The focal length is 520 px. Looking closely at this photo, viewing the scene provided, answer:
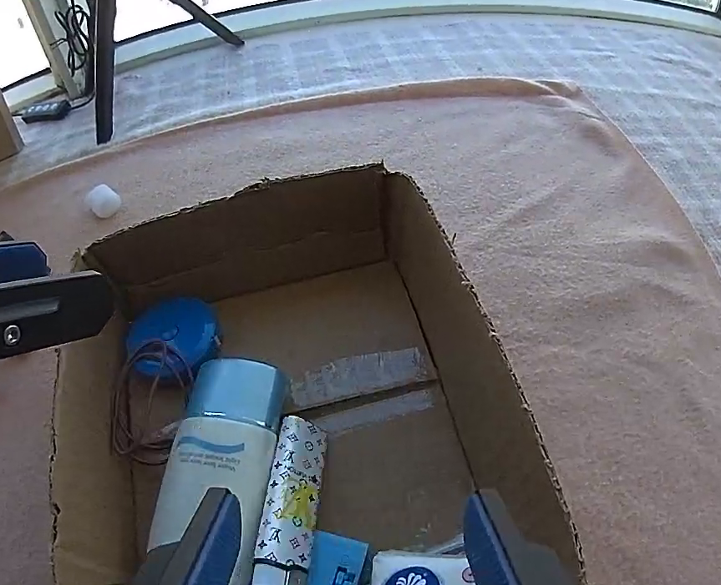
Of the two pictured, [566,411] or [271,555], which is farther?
[566,411]

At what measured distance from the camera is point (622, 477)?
0.678ft

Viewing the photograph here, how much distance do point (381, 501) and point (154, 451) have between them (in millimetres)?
112

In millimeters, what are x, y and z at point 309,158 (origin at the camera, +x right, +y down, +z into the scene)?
(-36, -97, 359)

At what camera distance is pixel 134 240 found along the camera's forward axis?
239 millimetres

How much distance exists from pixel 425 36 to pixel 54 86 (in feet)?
1.373

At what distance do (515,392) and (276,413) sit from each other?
0.100m

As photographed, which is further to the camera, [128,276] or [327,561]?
[128,276]

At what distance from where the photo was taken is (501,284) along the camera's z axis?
279 millimetres

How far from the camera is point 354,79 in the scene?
43.7 centimetres

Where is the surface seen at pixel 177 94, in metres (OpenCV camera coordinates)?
(-0.173, -0.197, 0.453)

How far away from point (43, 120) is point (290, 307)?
423 millimetres

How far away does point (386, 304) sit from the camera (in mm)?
266

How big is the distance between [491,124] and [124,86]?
37.5 centimetres

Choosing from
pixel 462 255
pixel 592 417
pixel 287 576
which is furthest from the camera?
pixel 462 255

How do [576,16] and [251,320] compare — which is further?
[576,16]

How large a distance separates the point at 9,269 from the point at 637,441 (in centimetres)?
27.4

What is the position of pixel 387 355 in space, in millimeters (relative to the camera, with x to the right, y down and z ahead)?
(13, 31, 248)

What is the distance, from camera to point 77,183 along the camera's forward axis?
1.233 ft

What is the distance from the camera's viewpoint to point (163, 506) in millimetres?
184

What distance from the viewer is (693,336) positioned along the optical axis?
250mm

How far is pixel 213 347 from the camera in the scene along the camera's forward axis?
246 mm

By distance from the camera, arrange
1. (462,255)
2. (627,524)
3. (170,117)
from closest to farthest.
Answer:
1. (627,524)
2. (462,255)
3. (170,117)
